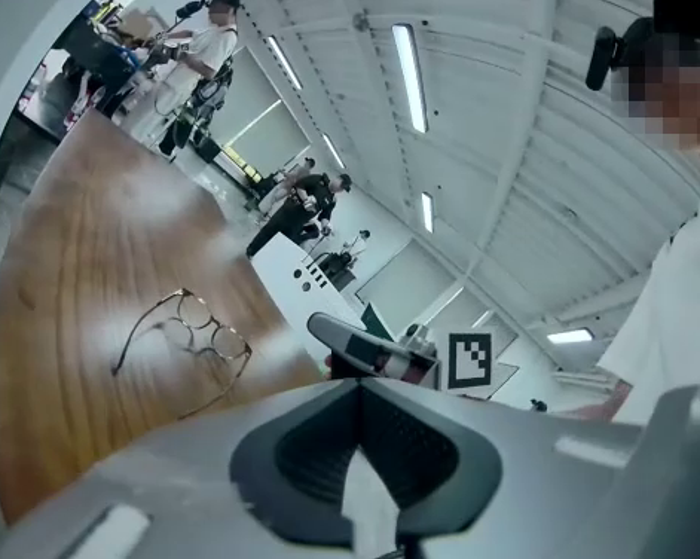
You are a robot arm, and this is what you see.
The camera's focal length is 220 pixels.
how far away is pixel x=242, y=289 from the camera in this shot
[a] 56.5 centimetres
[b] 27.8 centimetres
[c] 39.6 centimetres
[a]
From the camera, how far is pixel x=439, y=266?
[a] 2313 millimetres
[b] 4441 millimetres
[b]
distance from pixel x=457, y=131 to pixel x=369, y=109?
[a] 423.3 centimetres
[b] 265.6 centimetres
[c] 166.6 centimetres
[c]
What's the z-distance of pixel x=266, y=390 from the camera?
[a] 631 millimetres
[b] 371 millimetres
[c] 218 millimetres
[b]
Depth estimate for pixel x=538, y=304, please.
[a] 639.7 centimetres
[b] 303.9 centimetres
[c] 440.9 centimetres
[b]
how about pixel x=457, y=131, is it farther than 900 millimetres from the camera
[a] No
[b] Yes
[b]
